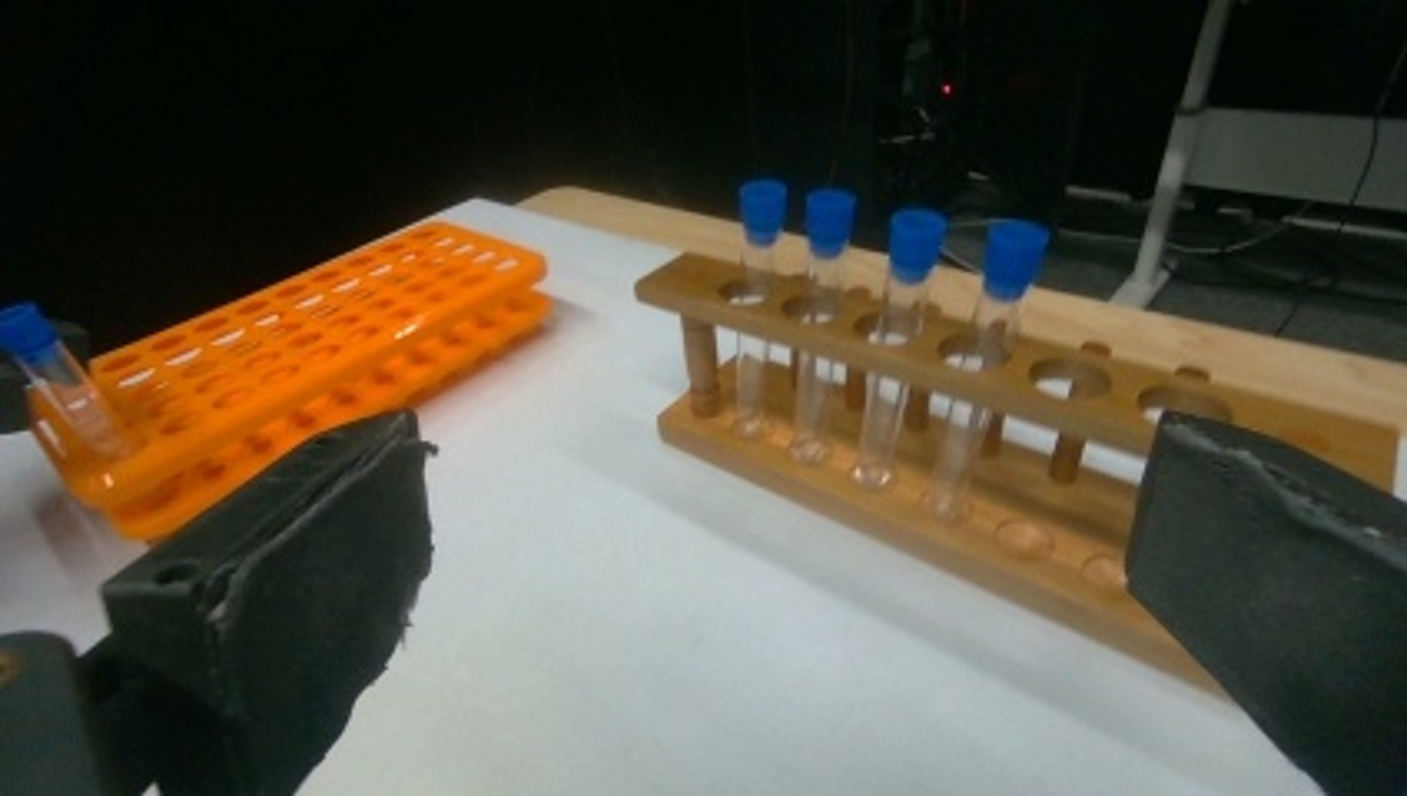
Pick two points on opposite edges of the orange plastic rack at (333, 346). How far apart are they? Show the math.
Physical size ≈ 23.9 cm
Edge pixels: (68, 480), (508, 246)
Size in the image = √((508 - 68)² + (480 - 246)²) = 498 px
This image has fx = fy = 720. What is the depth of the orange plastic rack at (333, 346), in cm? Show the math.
Depth = focal length × physical size / size in the image = 720 × 23.9 / 498 = 34.6 cm
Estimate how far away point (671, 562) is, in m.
0.285
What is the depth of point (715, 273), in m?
0.296
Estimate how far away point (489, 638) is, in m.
0.264
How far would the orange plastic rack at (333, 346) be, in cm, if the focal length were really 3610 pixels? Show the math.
Depth = focal length × physical size / size in the image = 3610 × 23.9 / 498 = 173.3 cm
